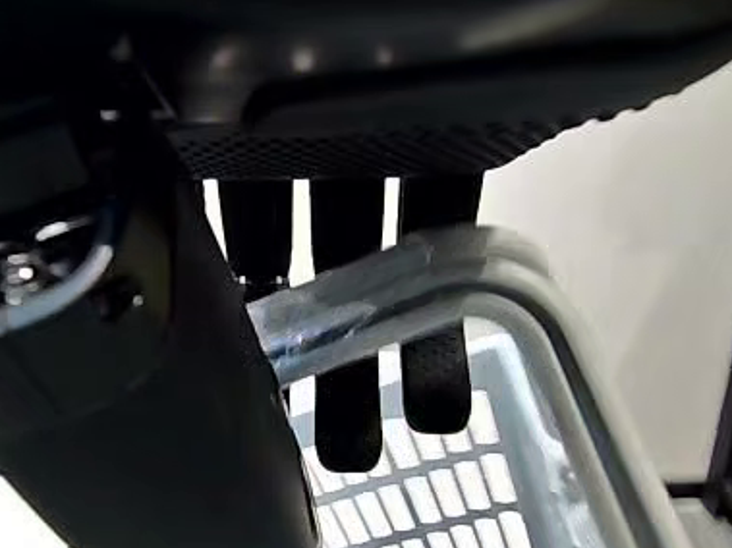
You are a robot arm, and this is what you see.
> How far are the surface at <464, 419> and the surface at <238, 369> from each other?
8.1 cm
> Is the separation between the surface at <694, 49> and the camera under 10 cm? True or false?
true
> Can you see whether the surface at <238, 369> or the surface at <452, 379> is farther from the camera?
the surface at <452, 379>
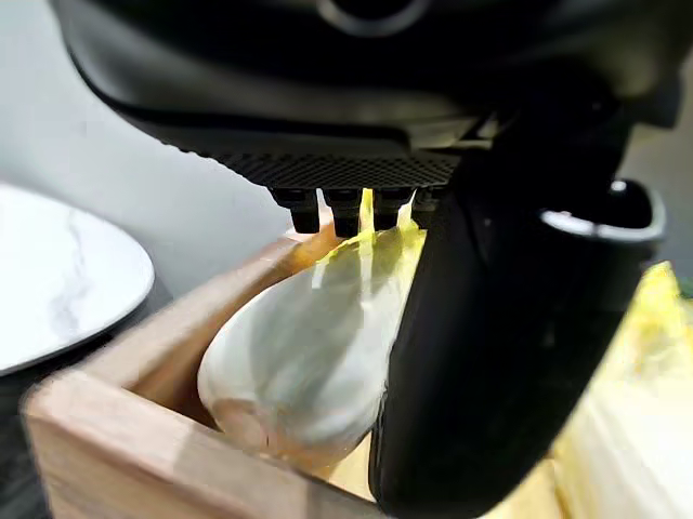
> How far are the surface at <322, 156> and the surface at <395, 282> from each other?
7.6 cm
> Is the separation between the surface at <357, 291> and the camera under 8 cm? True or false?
false
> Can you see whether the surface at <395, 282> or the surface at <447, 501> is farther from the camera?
the surface at <395, 282>
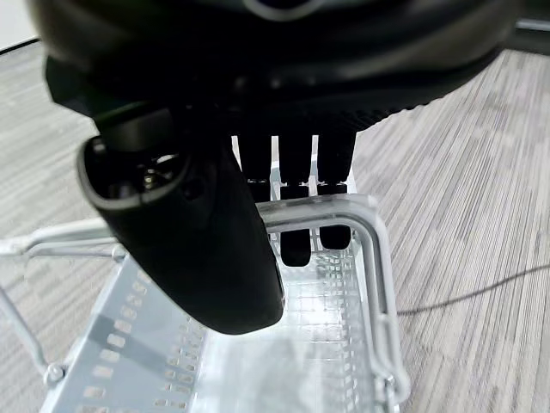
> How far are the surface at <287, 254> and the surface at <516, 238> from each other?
89.6 cm
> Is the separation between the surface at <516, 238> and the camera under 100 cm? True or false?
true
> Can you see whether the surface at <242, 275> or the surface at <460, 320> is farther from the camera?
the surface at <460, 320>
